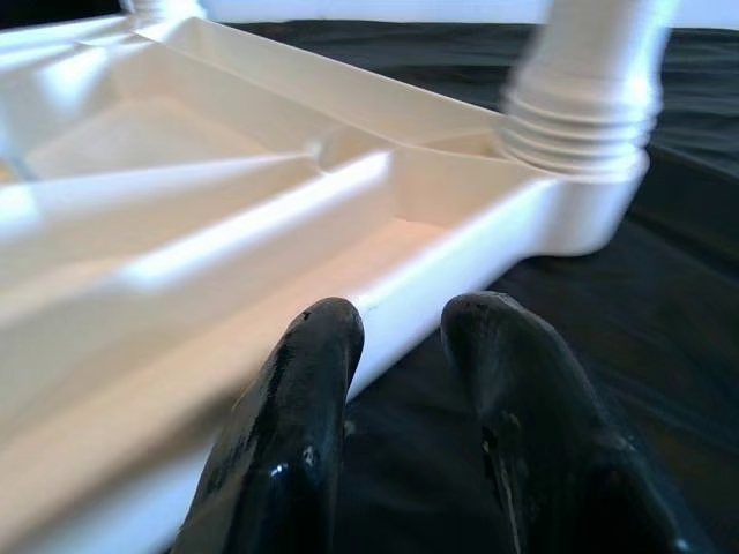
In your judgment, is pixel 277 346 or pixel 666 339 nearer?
pixel 277 346

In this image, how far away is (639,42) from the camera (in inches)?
5.52

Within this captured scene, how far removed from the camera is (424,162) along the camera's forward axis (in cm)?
17.1

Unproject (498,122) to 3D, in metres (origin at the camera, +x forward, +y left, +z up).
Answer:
(0.162, -0.044, 0.052)

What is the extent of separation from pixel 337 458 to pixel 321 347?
0.02m

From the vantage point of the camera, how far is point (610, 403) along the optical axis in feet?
0.21

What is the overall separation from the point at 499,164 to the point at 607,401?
0.339 ft

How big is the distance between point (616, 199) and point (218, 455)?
0.504ft

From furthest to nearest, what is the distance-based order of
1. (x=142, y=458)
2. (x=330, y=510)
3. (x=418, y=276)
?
1. (x=418, y=276)
2. (x=142, y=458)
3. (x=330, y=510)

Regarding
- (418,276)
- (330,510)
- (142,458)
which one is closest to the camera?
(330,510)

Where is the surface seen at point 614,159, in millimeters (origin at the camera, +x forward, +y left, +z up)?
(156, -82, 37)

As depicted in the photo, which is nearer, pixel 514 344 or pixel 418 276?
pixel 514 344

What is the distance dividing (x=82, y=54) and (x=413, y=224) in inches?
9.33

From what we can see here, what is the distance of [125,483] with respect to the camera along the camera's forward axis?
90 mm

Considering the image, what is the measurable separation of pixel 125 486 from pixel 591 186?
0.510 ft

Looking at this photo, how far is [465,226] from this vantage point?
131 millimetres

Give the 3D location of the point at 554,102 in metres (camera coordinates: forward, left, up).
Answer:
(0.152, -0.060, 0.055)

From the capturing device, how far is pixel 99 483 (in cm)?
8.9

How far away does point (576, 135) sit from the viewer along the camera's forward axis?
0.15 m

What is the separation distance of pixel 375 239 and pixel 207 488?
12.3 centimetres

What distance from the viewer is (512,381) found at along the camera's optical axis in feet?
0.23

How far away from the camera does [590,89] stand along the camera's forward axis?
14.7 centimetres

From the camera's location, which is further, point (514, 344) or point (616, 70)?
point (616, 70)
